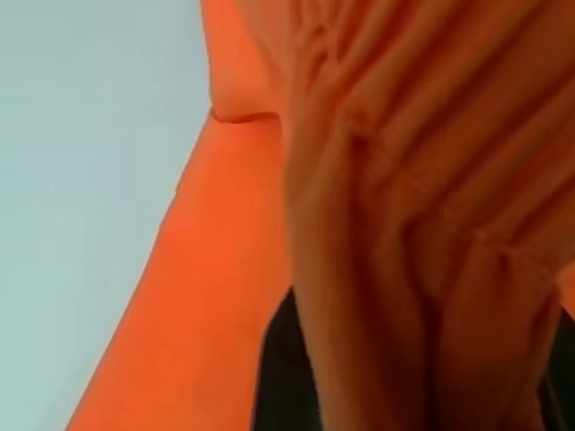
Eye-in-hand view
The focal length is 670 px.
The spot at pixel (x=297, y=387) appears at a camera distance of 6.7 cm.
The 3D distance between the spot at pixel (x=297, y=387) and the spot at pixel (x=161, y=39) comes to 20.3 cm.
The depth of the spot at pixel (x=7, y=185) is 25.2 cm.
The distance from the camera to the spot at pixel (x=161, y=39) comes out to 24.7 cm.
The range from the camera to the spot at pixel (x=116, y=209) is 23.5 cm.
